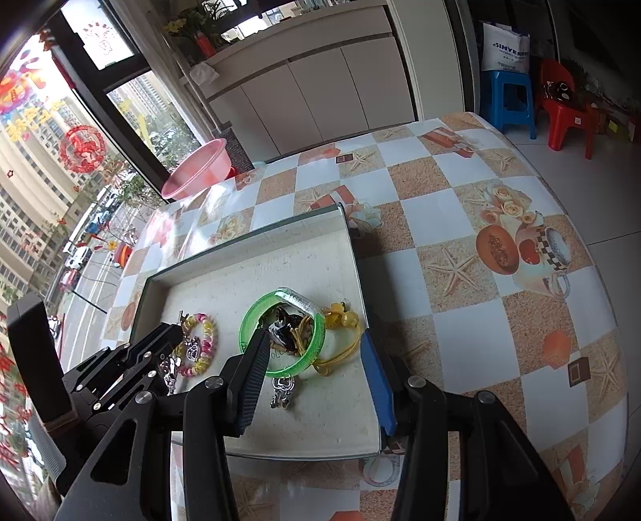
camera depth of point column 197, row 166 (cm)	108.6
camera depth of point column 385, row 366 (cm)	8.8
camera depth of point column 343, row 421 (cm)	15.5
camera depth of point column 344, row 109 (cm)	115.4
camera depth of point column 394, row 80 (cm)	96.2
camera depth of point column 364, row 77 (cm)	96.7
